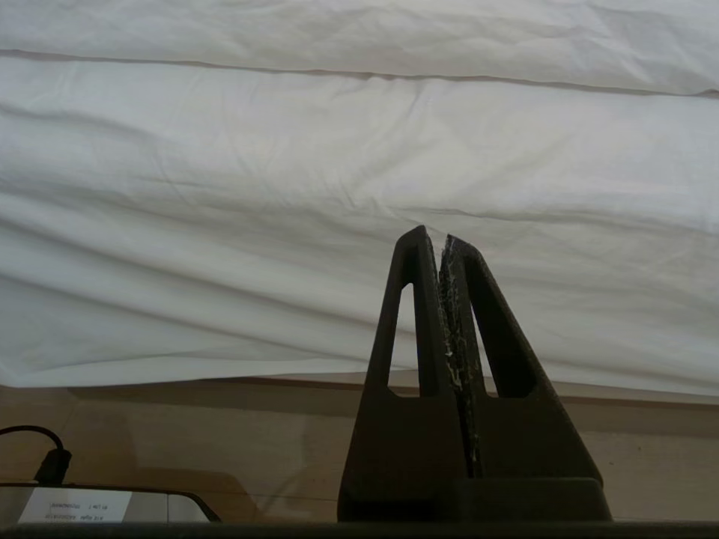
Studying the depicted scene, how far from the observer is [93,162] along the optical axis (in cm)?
37.1

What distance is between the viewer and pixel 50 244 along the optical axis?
16.96 inches

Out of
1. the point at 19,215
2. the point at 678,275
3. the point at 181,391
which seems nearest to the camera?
the point at 678,275

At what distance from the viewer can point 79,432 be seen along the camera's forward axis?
2.659 ft

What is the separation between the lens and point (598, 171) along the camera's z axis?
32.6 centimetres

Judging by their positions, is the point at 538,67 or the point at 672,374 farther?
the point at 672,374

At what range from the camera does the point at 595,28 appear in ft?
1.04

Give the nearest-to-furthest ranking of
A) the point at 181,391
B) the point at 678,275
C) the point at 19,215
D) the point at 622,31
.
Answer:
the point at 622,31 < the point at 678,275 < the point at 19,215 < the point at 181,391

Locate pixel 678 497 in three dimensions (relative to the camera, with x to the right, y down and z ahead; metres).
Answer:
(0.480, 0.344, 0.681)

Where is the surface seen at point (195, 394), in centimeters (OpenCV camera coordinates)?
(-27.3, 21.0, 83.8)

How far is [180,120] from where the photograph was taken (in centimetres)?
36.4

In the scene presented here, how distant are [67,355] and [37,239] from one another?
14.2cm

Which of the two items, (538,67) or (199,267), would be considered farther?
(199,267)

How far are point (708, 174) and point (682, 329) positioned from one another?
0.448ft

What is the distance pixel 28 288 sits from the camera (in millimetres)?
473

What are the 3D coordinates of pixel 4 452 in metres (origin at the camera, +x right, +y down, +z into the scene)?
(-0.544, 0.283, 0.798)

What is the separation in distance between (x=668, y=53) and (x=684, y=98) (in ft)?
0.13

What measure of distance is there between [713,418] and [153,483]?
89.8cm

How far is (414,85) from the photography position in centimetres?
35.7

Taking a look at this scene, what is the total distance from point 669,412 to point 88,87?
89.2 centimetres

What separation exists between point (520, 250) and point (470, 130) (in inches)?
3.73

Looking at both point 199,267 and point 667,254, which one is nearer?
point 667,254

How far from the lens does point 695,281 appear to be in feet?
1.14
